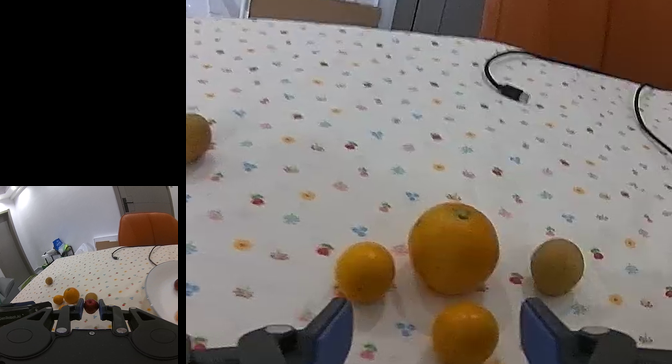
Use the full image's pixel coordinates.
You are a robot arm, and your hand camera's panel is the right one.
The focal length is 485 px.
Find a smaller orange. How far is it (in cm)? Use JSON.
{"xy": [364, 270], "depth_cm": 18.3}
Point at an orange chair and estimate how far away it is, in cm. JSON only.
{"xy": [607, 7], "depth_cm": 62.9}
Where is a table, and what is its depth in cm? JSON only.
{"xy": [288, 123], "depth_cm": 28.6}
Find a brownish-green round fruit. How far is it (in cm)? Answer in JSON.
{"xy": [556, 267], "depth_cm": 21.2}
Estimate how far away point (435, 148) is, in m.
0.299
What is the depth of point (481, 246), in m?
0.196
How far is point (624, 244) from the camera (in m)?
0.261
